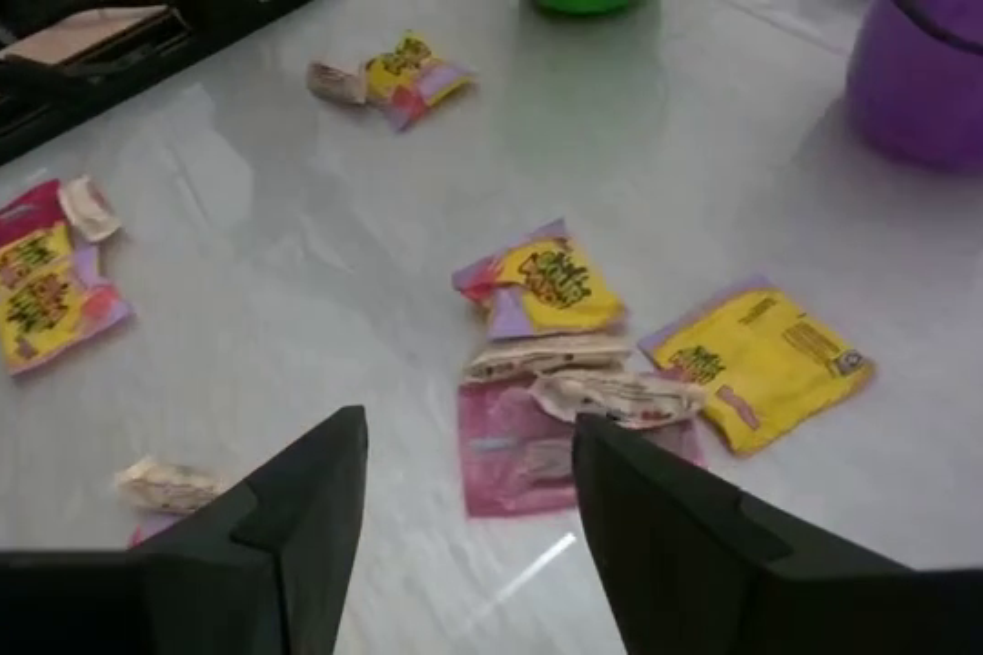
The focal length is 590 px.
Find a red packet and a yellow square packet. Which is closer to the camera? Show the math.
Red packet: at (30, 211), depth ~ 42.3 cm
Yellow square packet: at (778, 370), depth ~ 28.1 cm
Compare the depths: 28.1 < 42.3
Answer: yellow square packet
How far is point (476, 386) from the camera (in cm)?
30.4
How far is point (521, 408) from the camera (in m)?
0.29
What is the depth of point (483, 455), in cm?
28.5
